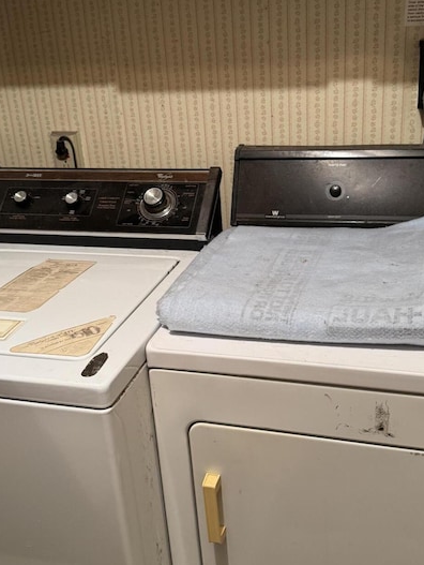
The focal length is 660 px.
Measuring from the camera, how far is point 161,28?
5.13ft

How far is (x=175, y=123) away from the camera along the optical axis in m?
1.64

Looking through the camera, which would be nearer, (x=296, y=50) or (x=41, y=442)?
(x=41, y=442)

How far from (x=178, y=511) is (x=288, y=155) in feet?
2.47

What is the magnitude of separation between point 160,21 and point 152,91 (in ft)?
0.54

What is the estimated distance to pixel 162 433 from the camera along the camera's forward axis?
3.58ft

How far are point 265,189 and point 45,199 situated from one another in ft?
1.67

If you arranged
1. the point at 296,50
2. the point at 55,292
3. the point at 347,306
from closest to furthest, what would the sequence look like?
the point at 347,306, the point at 55,292, the point at 296,50

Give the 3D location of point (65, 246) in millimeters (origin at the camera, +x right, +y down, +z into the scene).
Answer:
(-332, -83, 1515)

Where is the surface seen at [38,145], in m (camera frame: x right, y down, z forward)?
(-0.46, -0.37, 1.78)

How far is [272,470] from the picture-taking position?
1049 millimetres

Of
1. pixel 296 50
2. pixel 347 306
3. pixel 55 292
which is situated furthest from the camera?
pixel 296 50

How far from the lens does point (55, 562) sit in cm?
111

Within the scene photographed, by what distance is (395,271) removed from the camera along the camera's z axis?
109cm

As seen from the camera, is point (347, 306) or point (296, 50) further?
point (296, 50)

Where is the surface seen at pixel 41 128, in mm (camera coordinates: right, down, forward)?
(-451, -408, 1755)

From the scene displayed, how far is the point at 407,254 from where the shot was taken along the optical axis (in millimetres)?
1151

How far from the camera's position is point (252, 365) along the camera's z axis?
99cm

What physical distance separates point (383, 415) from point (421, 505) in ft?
0.53

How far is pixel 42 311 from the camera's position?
1.18m

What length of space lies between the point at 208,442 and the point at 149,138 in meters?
0.89

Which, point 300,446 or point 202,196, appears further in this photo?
point 202,196

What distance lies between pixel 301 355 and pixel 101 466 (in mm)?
342
